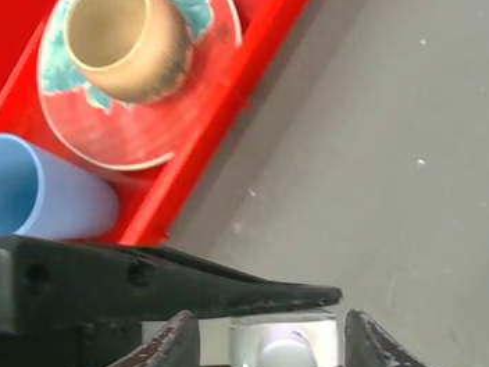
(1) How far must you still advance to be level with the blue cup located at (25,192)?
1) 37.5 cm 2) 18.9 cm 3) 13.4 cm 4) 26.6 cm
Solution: 4
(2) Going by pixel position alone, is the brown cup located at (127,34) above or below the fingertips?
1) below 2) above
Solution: 2
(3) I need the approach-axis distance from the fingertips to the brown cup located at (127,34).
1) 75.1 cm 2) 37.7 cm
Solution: 2
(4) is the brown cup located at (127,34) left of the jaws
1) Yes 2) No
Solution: 1
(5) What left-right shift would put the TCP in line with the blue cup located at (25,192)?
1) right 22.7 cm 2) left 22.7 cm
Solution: 2
